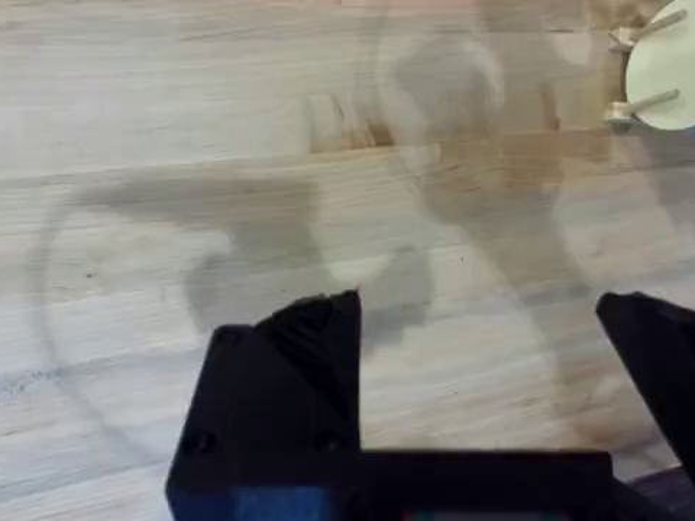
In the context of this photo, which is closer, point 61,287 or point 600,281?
point 61,287

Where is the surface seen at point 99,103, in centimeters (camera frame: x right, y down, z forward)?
(-18.2, -11.5, 39.2)

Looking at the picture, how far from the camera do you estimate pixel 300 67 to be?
16.79 inches

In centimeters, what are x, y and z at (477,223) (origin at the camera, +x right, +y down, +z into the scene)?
(11.7, -3.3, 47.3)

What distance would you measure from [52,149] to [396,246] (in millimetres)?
272

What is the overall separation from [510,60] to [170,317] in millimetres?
367

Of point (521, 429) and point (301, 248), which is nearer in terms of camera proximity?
point (301, 248)

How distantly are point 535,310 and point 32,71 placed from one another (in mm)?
453

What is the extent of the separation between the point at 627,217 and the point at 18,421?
555 mm

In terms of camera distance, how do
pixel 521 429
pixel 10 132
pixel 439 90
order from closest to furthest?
pixel 10 132 < pixel 439 90 < pixel 521 429

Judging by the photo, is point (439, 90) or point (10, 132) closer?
point (10, 132)

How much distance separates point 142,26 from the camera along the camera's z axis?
0.396 m

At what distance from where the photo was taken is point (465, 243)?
1.546ft

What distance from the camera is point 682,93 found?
0.442 meters

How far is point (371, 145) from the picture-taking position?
445mm

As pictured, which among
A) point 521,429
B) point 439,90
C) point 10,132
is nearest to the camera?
point 10,132

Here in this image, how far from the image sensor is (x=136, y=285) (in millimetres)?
405

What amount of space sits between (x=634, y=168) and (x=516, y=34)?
0.178 m

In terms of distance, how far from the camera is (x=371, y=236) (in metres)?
0.449

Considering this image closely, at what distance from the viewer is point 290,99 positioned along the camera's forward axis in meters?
0.426

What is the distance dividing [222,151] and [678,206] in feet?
1.475

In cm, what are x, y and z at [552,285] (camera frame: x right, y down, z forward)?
(19.5, 2.4, 49.6)

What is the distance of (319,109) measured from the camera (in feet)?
1.418
